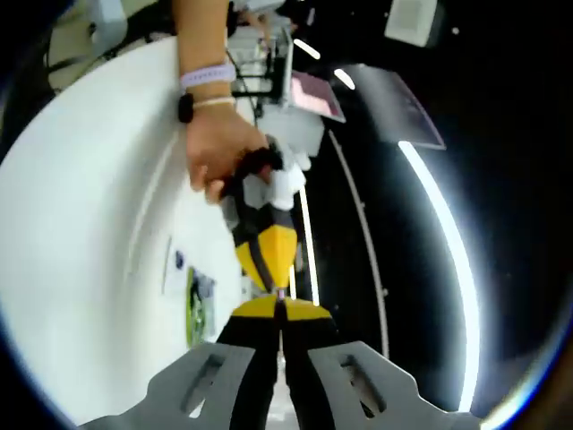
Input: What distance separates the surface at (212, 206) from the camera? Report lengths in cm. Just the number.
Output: 35.0
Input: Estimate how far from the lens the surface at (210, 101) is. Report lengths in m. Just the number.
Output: 0.157
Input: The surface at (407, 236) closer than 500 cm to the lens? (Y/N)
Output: Y
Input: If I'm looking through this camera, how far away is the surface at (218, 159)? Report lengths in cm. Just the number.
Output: 17.4
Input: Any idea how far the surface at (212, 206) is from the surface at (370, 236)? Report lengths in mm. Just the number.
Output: 3087
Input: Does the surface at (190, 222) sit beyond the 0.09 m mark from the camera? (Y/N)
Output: Y
